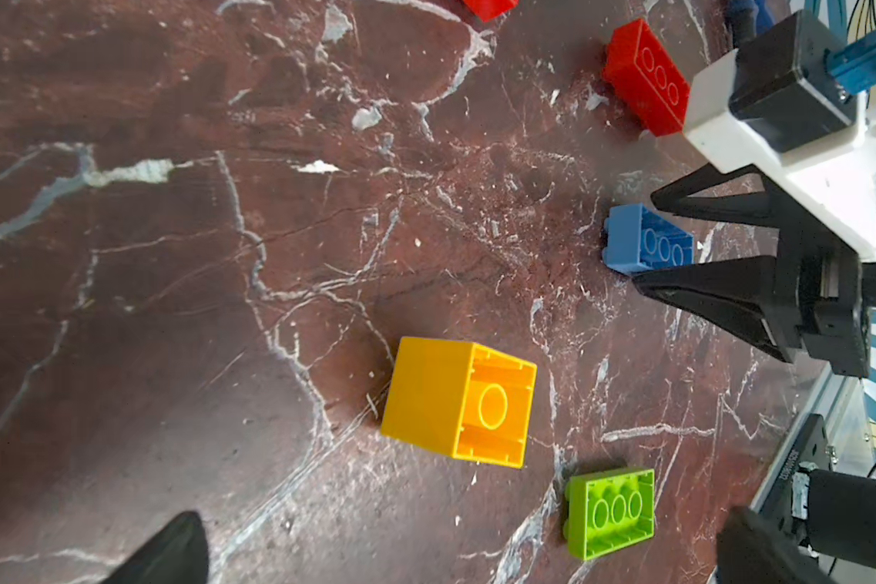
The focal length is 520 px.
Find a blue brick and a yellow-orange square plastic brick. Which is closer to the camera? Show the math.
Blue brick: pixel (651, 243), depth ≈ 28.7 cm
Yellow-orange square plastic brick: pixel (461, 387), depth ≈ 15.8 cm
Compare the depths: 15.8 < 28.7
Closer: yellow-orange square plastic brick
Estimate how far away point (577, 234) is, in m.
0.276
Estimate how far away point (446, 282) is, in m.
0.210
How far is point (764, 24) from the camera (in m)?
0.475
